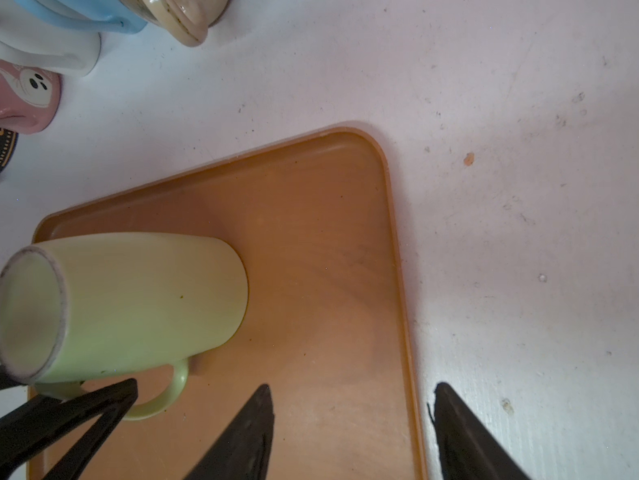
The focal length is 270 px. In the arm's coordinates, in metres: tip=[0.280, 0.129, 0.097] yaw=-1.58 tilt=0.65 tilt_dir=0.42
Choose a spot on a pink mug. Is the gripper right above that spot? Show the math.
Pink mug: pixel (32, 97)
Where the gripper would land: (392, 344)
Offset right in the picture ≈ -0.379 m
Offset up in the picture ≈ 0.217 m
Picture right, in the arm's axes = (cos(yaw), sin(yaw)) = (cos(-1.58), sin(-1.58)) = (-0.009, -1.000)
Picture up, in the arm's axes = (-sin(yaw), cos(yaw)) = (1.000, -0.009)
Move = offset right · picture right + offset up · picture up = -0.379 · (-0.009, -1.000) + 0.217 · (1.000, -0.009) = (0.220, 0.377) m
Goal = tip + move = (0.280, 0.129) + (0.220, 0.377) = (0.500, 0.506) m
Length of the move = √(0.220² + 0.377²) = 0.436 m
Lined up (within 0.02 m)? 0.436 ≥ 0.02, so no
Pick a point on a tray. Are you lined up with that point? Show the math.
Tray: pixel (295, 202)
Where the gripper would land: (392, 344)
Offset right in the picture ≈ -0.072 m
Offset up in the picture ≈ 0.092 m
Picture right, in the arm's axes = (cos(yaw), sin(yaw)) = (cos(-1.58), sin(-1.58)) = (-0.009, -1.000)
Picture up, in the arm's axes = (-sin(yaw), cos(yaw)) = (1.000, -0.009)
Move = offset right · picture right + offset up · picture up = -0.072 · (-0.009, -1.000) + 0.092 · (1.000, -0.009) = (0.093, 0.071) m
Goal = tip + move = (0.280, 0.129) + (0.093, 0.071) = (0.373, 0.200) m
Length of the move = √(0.093² + 0.071²) = 0.117 m
Lined up (within 0.02 m)? 0.117 ≥ 0.02, so no
